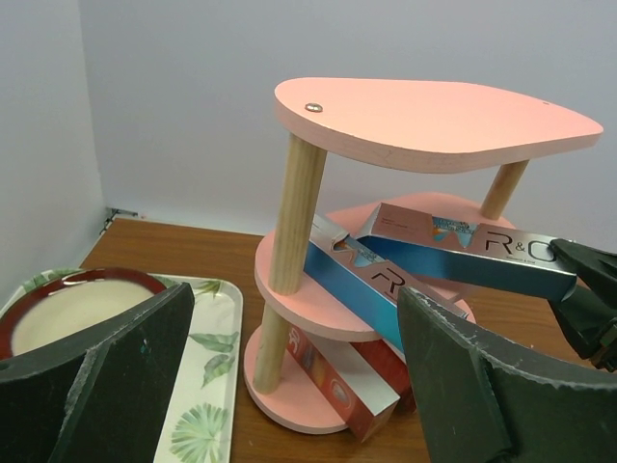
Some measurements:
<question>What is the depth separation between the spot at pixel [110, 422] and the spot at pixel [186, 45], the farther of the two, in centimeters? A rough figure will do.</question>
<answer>Approx. 50cm.</answer>
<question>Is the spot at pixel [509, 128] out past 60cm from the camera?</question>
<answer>No.</answer>
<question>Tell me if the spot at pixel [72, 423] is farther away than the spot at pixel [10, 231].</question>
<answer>No.</answer>
